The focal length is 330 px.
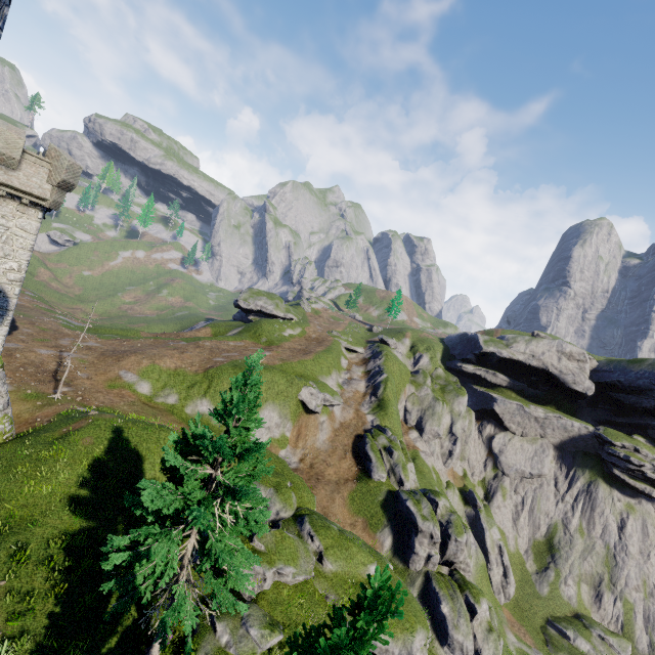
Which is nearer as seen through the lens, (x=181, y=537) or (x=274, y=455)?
(x=181, y=537)

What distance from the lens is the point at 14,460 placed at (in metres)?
18.7

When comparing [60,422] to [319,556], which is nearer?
[319,556]

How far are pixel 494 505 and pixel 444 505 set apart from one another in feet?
97.7

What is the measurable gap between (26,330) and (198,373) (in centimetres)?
1948

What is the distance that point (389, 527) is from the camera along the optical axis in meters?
31.6

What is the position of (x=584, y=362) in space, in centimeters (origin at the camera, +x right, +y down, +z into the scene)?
(4664, 640, 5934)

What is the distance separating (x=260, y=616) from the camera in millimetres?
14930

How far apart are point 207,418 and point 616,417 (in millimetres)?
69380

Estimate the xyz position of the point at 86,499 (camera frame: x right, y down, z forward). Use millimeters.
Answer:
(-13143, 9404, 17859)

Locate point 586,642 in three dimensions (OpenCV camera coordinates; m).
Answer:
(33.10, 40.15, 41.78)

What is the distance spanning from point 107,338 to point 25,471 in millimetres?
29765

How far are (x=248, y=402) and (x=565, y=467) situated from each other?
2586 inches

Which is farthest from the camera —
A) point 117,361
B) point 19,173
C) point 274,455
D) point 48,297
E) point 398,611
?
point 48,297

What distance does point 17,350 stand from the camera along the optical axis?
31.4m

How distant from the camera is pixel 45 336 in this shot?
37375mm

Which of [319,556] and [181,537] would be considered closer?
[181,537]

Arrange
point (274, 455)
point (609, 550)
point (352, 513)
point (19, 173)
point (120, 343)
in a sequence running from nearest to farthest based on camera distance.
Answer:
point (19, 173), point (274, 455), point (352, 513), point (120, 343), point (609, 550)

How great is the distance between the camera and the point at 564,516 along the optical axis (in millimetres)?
52812

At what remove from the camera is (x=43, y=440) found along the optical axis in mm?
20703

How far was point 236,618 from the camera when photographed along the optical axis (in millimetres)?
14648

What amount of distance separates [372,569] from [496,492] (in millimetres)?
44865

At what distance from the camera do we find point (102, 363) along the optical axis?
116 feet
